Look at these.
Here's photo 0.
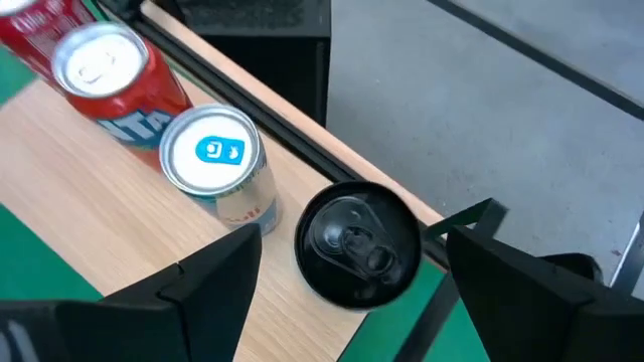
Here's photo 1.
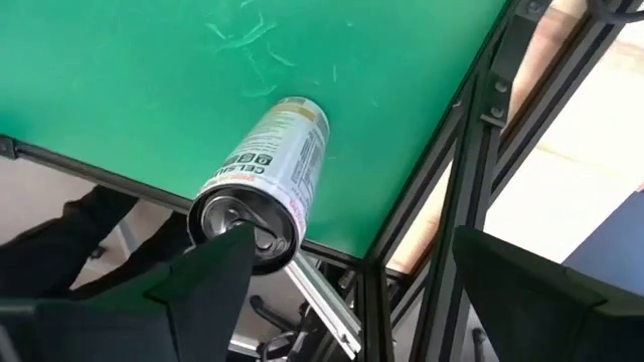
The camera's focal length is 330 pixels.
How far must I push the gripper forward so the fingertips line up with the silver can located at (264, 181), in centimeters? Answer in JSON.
{"value_cm": 4.8}
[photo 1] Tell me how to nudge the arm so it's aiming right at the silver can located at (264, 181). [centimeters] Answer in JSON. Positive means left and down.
{"left_cm": 3.9, "down_cm": -0.2}
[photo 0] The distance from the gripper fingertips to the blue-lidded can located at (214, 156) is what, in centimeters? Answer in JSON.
{"value_cm": 9.7}
